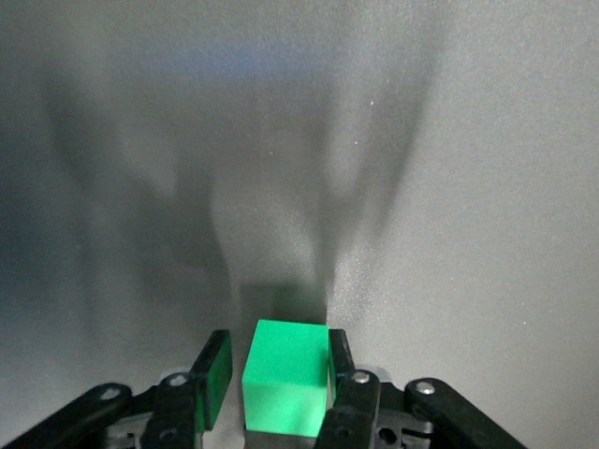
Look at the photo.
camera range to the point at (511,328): 17.8 cm
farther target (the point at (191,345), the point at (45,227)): the point at (191,345)
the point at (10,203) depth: 15.2 cm
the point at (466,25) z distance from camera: 12.1 cm
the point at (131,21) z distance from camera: 12.2 cm
